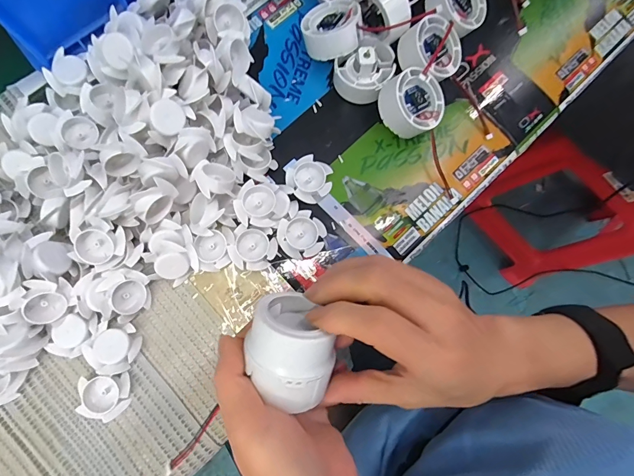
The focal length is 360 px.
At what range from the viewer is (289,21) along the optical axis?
35.4cm

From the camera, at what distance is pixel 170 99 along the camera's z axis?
27.0 centimetres

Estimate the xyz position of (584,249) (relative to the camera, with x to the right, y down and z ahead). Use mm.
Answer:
(596, 26, 852)

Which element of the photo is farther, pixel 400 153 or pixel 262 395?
pixel 400 153

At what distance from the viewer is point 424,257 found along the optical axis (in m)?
1.051

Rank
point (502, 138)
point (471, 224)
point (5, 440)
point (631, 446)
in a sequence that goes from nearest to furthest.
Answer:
point (631, 446) < point (5, 440) < point (502, 138) < point (471, 224)

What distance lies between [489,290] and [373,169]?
2.938 feet

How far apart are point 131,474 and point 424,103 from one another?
386mm

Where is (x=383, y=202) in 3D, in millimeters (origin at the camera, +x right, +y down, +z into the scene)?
(59, -32, 329)

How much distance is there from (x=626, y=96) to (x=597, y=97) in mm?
43

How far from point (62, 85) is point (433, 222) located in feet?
1.119

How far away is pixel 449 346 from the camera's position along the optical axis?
18.7 centimetres

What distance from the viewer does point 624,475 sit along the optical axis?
17.2 centimetres

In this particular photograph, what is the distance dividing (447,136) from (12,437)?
44.5 cm

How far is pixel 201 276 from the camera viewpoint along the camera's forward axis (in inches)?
11.95

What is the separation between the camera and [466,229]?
108.5 cm

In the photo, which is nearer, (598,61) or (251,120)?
(251,120)

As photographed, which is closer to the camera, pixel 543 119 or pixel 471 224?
pixel 543 119

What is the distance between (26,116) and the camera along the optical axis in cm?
28.3

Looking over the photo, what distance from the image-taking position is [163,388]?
0.285 metres

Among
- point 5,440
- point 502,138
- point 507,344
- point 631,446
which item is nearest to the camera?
point 631,446

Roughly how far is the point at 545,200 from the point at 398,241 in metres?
1.040

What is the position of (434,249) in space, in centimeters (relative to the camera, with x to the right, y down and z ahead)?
(33.4, 3.3, 106.1)
